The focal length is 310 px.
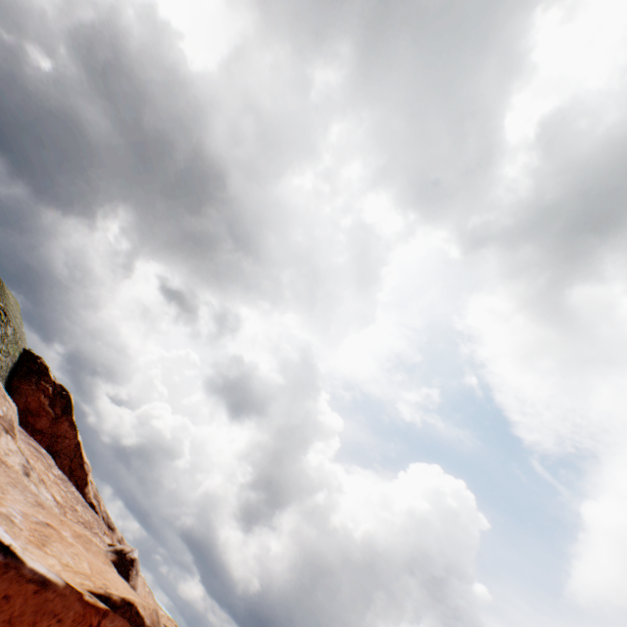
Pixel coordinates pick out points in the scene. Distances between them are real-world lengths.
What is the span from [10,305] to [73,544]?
53809mm

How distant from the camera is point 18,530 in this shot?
10031 millimetres

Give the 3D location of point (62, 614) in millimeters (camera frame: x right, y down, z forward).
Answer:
(-7058, 8461, 8805)

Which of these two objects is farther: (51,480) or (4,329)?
(4,329)

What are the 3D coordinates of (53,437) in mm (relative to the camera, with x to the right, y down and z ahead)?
(-37025, 17641, 44625)

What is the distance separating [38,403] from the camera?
149 ft

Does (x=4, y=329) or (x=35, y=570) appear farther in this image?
(x=4, y=329)

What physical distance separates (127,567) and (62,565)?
64.6 feet

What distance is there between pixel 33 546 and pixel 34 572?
7.01 feet

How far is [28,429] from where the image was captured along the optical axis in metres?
43.2

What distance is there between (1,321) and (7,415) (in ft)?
115

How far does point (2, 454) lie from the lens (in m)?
15.8

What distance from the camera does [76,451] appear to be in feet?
153

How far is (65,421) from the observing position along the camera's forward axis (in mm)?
46500

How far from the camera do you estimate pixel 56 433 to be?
45.2 m

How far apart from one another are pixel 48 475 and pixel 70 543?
25828 millimetres

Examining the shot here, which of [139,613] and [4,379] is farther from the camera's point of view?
[4,379]

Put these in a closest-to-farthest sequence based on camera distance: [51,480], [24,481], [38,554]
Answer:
[38,554]
[24,481]
[51,480]

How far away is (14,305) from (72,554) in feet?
187

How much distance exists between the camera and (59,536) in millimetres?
11766

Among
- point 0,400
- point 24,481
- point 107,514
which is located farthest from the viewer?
point 107,514

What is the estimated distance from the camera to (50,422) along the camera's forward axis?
45.2 meters

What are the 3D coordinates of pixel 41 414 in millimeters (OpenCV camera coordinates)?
(-39105, 14585, 45094)
